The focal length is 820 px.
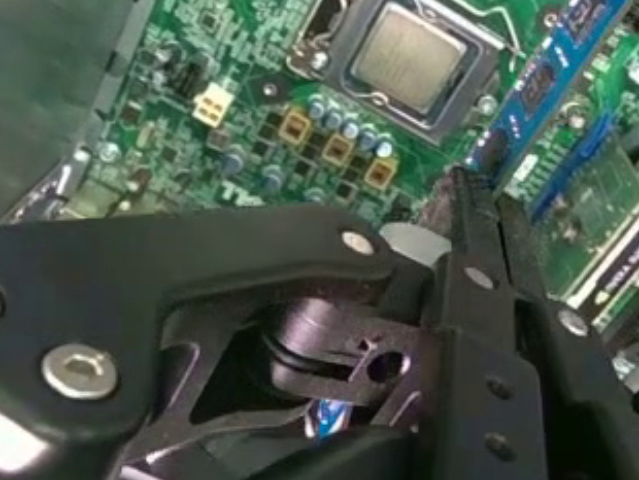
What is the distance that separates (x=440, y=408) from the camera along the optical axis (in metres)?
0.087

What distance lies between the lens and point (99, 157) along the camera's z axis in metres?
0.338

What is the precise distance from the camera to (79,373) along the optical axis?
0.247 feet

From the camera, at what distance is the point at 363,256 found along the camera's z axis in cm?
11.6

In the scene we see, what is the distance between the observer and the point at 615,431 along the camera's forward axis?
95 mm

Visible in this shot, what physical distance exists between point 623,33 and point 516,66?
0.040 meters

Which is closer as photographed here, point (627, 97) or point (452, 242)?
point (452, 242)

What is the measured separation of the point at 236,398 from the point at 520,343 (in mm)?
44

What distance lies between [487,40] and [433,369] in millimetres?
217

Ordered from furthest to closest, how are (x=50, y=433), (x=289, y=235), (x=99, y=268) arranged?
(x=289, y=235) > (x=99, y=268) > (x=50, y=433)

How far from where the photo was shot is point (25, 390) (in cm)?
7.1

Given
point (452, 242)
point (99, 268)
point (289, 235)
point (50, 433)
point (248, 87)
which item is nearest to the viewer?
point (50, 433)

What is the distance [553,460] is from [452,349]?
0.076 ft

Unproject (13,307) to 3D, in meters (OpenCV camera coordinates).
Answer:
(-0.028, 0.006, 0.079)

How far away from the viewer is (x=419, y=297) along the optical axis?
0.126 m

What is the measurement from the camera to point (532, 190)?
31.9cm

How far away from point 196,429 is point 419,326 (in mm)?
35

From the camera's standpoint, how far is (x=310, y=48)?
0.995 ft

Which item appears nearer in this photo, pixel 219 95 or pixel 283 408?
pixel 283 408

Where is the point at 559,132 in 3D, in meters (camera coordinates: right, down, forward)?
(0.092, -0.041, 0.306)

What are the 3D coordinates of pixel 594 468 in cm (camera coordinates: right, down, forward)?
(3.3, 2.8, 9.5)

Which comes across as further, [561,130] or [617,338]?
[617,338]
